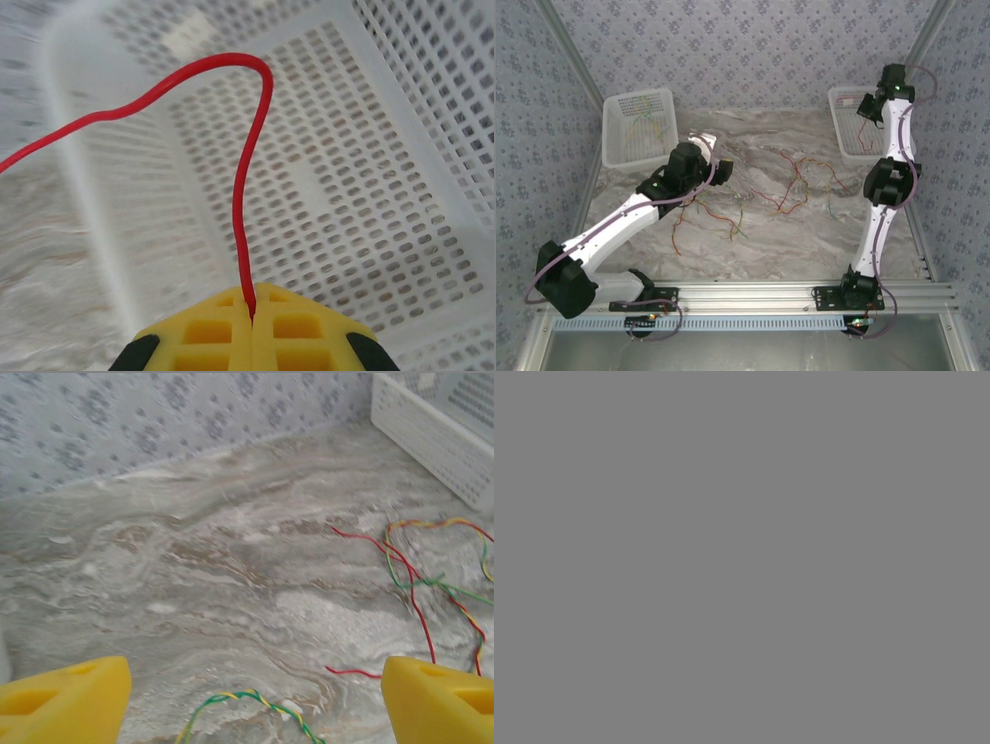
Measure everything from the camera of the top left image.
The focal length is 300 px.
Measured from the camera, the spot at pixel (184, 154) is 28.0 centimetres away.
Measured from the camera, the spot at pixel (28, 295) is 30.3 centimetres away.
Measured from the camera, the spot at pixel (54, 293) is 29.8 centimetres away.
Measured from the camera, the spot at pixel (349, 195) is 25.1 centimetres away.
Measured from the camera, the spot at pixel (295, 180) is 26.0 centimetres away.
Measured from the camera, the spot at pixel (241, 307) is 7.6 centimetres away.
